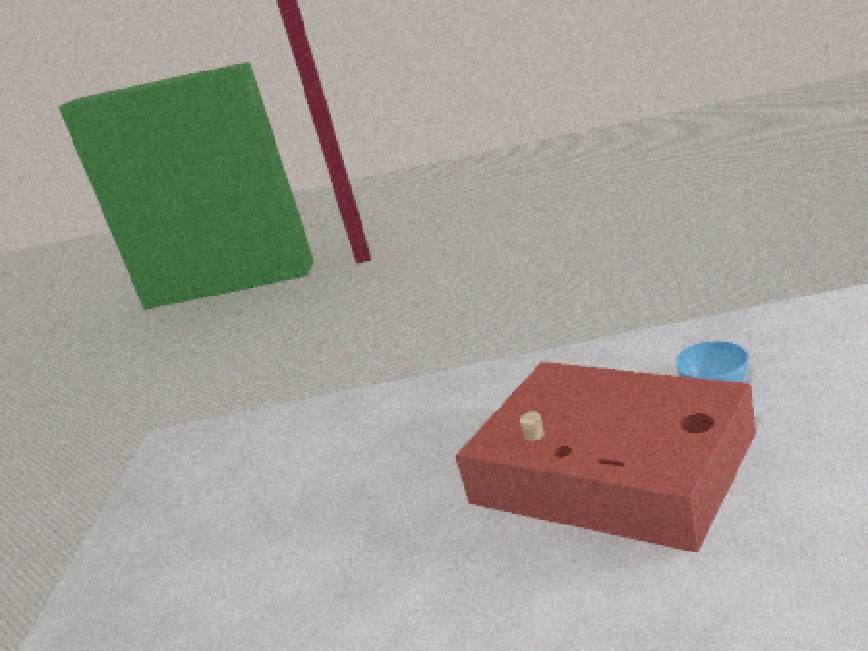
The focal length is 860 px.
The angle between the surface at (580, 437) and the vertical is 90 degrees.
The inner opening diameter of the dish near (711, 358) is 0.057 m.
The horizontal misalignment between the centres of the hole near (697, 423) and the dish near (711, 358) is 0.121 m.
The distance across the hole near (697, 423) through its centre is 0.023 m.
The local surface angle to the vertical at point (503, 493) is 0 degrees.
